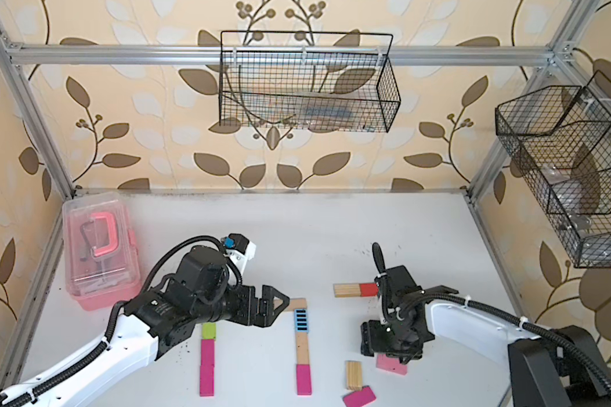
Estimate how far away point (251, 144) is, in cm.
114.1
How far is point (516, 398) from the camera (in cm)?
49.3
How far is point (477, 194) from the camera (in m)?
1.238
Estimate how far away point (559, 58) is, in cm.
90.3
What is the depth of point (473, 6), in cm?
86.7
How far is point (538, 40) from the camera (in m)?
0.920
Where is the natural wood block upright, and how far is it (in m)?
(302, 338), 0.935 m
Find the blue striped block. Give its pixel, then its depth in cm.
(302, 319), 95.6 cm
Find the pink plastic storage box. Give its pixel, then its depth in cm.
(102, 264), 96.9 cm
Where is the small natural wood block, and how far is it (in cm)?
(353, 368), 88.6 cm
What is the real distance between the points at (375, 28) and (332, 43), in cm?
9.1
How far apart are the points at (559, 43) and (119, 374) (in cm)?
106.5
